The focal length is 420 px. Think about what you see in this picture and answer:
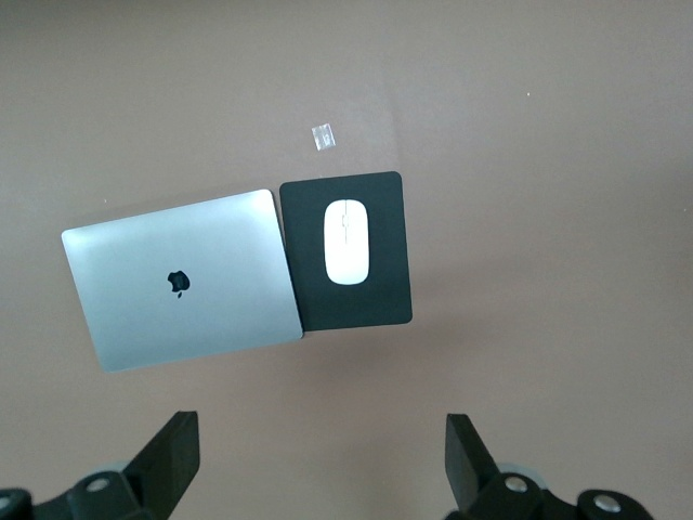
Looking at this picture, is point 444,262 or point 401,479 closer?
point 444,262

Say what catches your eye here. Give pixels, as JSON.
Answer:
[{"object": "small clear scrap", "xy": [322, 134]}]

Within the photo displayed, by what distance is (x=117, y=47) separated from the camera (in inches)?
21.30

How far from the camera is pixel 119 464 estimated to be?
63.7cm

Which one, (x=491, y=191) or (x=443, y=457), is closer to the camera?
(x=491, y=191)

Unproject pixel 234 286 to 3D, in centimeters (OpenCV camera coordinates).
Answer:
(-15.9, 3.0, 57.6)

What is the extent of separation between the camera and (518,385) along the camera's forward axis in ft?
1.927

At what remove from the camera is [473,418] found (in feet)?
1.965

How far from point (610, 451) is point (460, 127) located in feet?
1.652

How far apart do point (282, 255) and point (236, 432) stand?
28.1cm

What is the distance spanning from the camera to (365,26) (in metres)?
0.521

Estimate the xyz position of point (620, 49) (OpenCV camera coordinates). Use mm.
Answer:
(332, -264, 510)

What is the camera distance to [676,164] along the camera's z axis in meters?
0.528

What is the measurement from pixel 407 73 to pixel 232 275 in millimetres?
350

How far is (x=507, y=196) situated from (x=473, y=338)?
0.646 ft

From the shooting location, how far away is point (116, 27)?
0.537m

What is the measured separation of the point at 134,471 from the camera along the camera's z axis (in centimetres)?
11.4

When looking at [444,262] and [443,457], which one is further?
[443,457]
